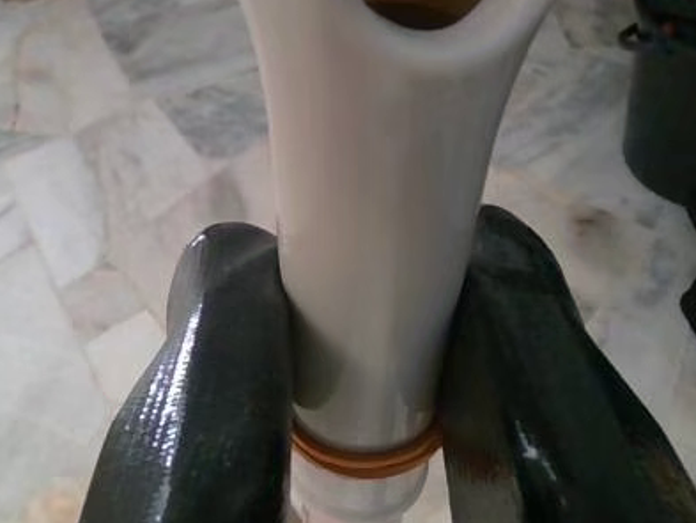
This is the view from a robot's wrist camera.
(1) How much more distant than pixel (x=466, y=270) is pixel (x=92, y=309), in centimeters?
Solution: 96
(2) Please report the distance between the lens and pixel (x=578, y=55). Report lengths in centimeters.
Solution: 127
(3) Depth to pixel (x=691, y=4), please. Report lengths in centimeters.
Solution: 92
(4) What distance is pixel (x=418, y=119) from the camera at, in centimeters?
Solution: 6
(5) How far is pixel (x=69, y=217) from me, looking through this camera, in centimeters?
Solution: 117
(6) Can you estimate how far pixel (x=691, y=4) is from pixel (x=448, y=305), in centimeters?
Solution: 100
(7) Let me know the depth of pixel (x=448, y=305). Report lengths in centimeters.
Solution: 8
